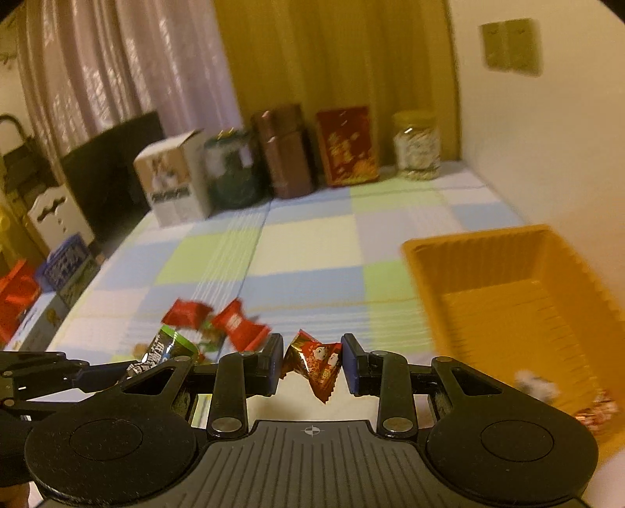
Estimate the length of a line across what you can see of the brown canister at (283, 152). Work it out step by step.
True span ≈ 8.9 cm
Edge pixels: (264, 157), (308, 147)
Apparent span = sqrt((308 - 264)^2 + (157 - 147)^2) = 45 px
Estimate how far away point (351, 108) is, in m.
0.487
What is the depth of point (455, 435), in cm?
5.0
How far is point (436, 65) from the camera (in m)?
0.485
